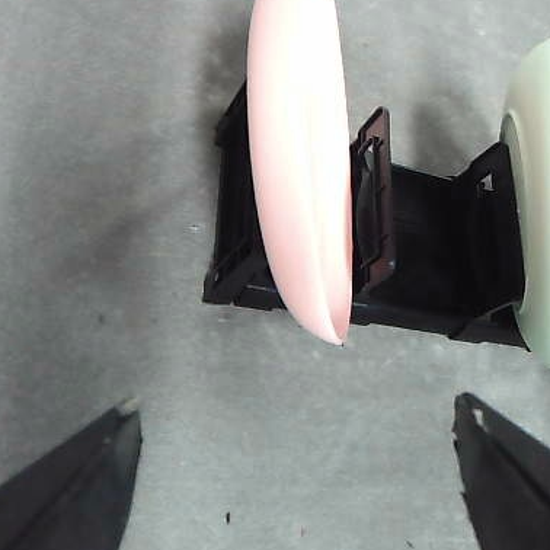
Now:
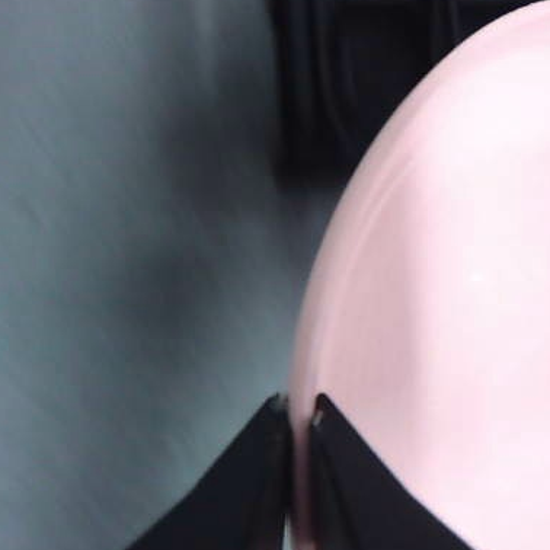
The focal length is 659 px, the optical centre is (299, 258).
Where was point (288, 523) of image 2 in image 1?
on the gripper
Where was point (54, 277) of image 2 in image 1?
out of view
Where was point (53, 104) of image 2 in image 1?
out of view
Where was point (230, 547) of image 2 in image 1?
on the gripper
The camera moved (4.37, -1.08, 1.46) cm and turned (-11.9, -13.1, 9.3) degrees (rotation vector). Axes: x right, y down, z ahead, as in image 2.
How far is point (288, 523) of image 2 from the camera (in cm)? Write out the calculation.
In image 1: it moves with the camera, so can't triangulate
Depth by eye ≈ 11.3 cm
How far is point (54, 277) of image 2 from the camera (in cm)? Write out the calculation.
In image 1: out of view, so can't triangulate
Depth by eye ≈ 33.5 cm
